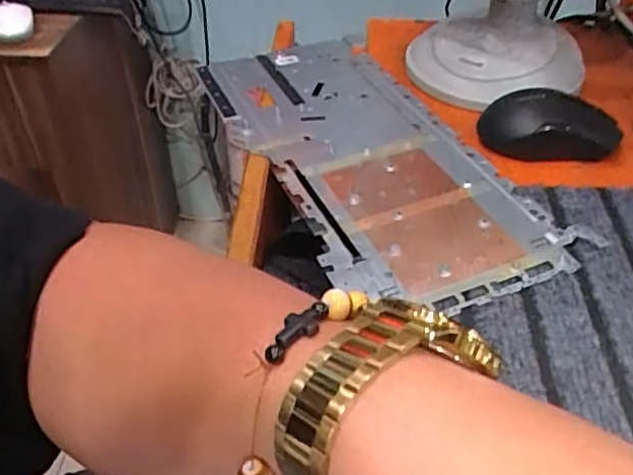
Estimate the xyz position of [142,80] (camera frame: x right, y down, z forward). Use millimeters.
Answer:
(-365, -330, 1346)

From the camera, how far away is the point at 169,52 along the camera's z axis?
1.469 m

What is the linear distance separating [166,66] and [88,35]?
12.57 inches

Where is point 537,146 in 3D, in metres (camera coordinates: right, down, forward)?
(0.164, -0.068, 0.465)

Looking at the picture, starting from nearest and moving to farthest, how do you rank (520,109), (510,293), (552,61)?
(510,293) → (520,109) → (552,61)

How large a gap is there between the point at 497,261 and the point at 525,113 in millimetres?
151

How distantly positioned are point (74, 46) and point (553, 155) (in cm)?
84.2

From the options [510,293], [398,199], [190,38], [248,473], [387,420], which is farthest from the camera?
[190,38]

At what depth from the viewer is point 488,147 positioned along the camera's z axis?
0.482 metres

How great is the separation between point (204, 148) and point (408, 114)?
1.045 meters

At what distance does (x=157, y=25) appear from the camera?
1487mm

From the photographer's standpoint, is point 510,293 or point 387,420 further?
point 510,293

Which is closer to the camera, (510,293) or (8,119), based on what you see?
(510,293)

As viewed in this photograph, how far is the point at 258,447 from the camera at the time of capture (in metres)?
0.185

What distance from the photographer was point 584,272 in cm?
36.8

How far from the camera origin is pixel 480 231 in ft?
1.290

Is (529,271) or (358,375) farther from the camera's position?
(529,271)

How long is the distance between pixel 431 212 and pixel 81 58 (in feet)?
2.653

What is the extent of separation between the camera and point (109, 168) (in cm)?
108.3

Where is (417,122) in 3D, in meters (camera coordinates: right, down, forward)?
(0.083, -0.094, 0.515)

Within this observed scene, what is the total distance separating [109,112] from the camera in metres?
1.085

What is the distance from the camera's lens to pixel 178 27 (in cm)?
140.4
